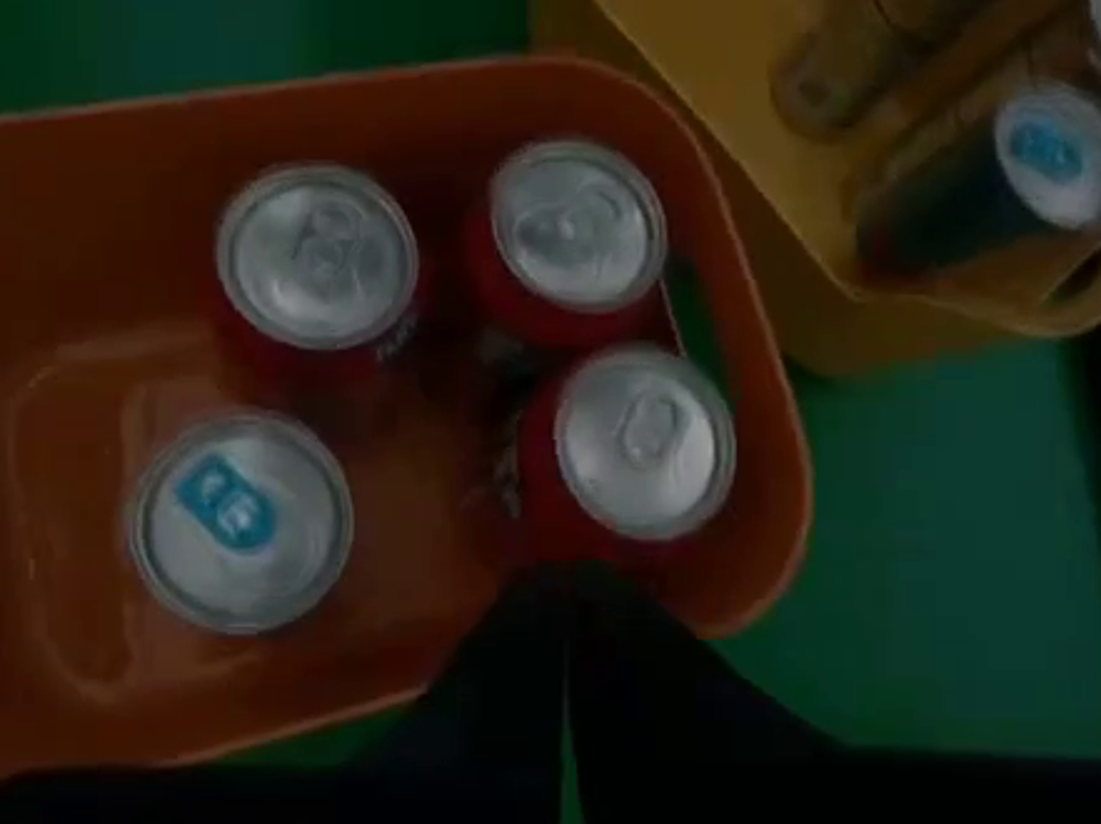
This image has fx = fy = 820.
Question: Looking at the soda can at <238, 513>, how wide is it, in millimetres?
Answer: 53 millimetres

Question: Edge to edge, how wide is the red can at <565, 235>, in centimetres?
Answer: 6 centimetres

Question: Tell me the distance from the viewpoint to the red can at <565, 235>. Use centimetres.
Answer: 24 centimetres

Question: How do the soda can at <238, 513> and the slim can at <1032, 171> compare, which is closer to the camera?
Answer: The soda can

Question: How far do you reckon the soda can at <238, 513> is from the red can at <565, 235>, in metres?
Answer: 0.12 metres

